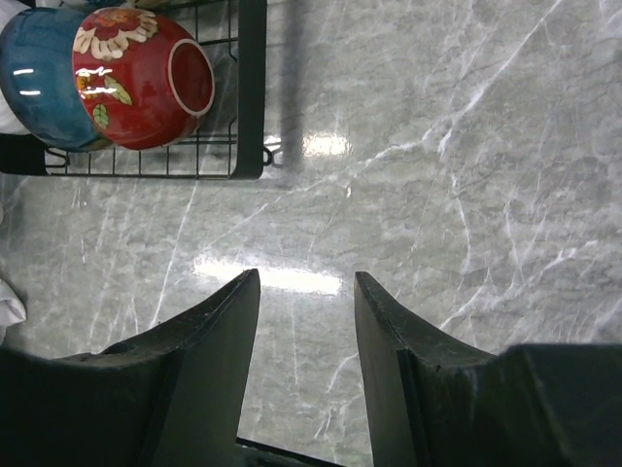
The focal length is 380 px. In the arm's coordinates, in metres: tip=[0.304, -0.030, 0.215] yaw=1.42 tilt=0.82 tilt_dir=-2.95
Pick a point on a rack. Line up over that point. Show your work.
Rack: at (225, 150)
Going straight down, the gripper lands at: (392, 226)
Offset right in the image ~ -0.169 m
Offset up in the image ~ 0.071 m
Image right, in the arm's axes = (cos(yaw), sin(yaw)) = (cos(1.42), sin(1.42)) = (0.150, 0.989)
Image up, in the arm's axes = (-sin(yaw), cos(yaw)) = (-0.989, 0.150)
Move = offset right * image right + offset up * image up = -0.169 * (0.150, 0.989) + 0.071 * (-0.989, 0.150) = (-0.096, -0.156) m
Goal = tip + move = (0.304, -0.030) + (-0.096, -0.156) = (0.208, -0.186) m
Length of the move = sqrt((-0.096)**2 + (-0.156)**2) = 0.183 m
Lined up to begin with (within 0.02 m)? 0.183 >= 0.02, so no
